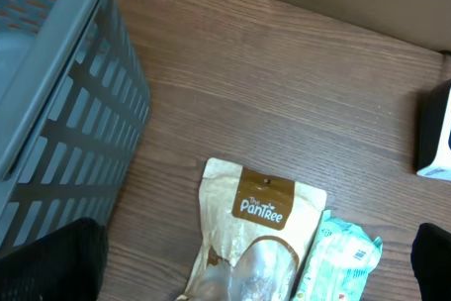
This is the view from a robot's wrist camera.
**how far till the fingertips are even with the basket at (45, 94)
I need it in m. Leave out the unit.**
0.055

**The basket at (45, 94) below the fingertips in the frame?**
no

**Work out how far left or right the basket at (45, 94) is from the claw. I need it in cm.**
8.8 left

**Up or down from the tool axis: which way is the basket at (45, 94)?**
up

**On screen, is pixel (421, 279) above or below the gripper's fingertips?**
below

